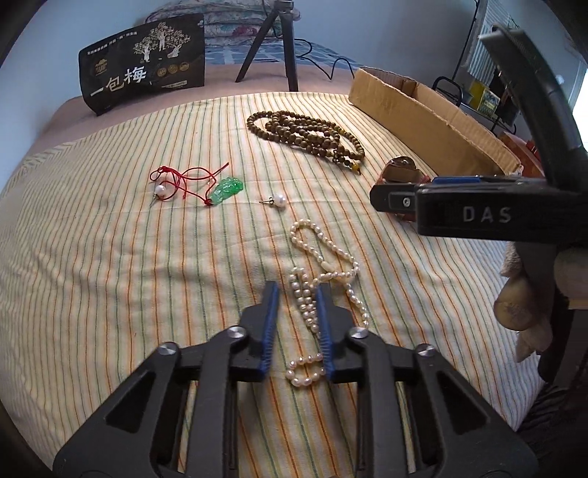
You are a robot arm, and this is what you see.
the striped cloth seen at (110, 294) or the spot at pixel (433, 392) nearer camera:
spot at pixel (433, 392)
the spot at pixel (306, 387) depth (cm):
9.2
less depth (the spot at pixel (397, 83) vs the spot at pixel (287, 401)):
spot at pixel (287, 401)
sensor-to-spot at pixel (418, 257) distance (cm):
14.8
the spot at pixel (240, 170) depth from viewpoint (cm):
17.5
